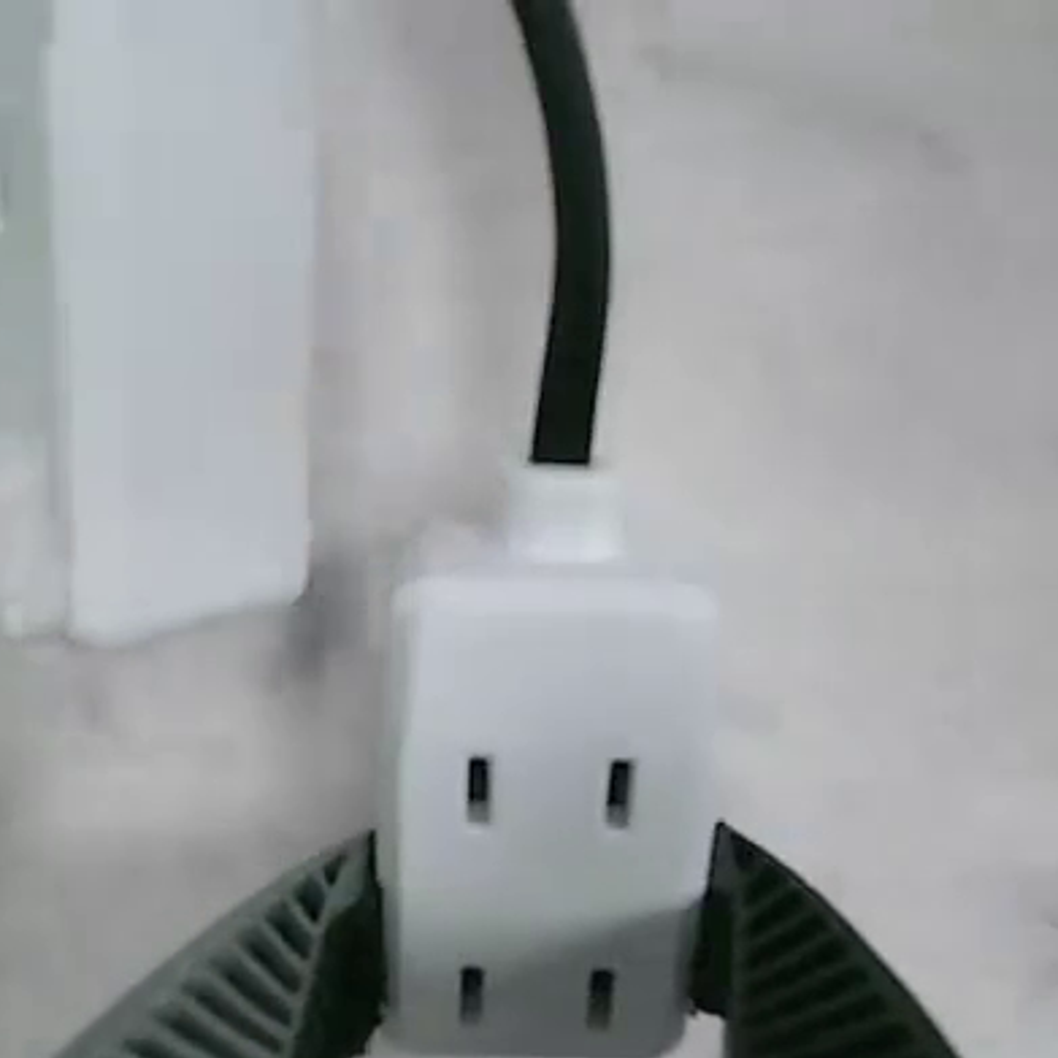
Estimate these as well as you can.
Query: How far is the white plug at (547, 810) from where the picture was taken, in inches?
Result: 4.1 inches
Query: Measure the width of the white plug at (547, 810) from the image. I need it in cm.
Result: 2.7 centimeters
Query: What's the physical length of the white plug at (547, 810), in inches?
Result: 2.0 inches
